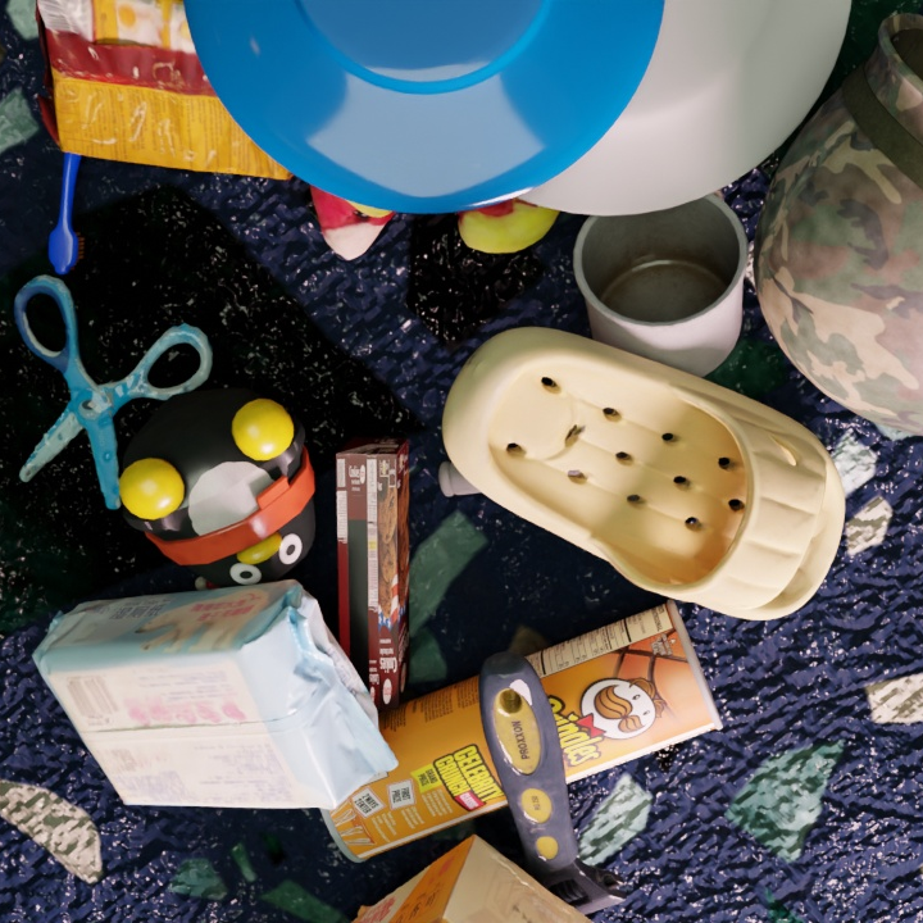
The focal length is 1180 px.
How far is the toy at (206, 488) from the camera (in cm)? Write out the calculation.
Edges: (217, 389), (217, 586)
True span ≈ 10.5 cm
Span in pixels = 586 − 389 = 197 px
Depth = focal length × true span ÷ span in pixels = 1180 × 10.5 ÷ 197 = 62.9 cm
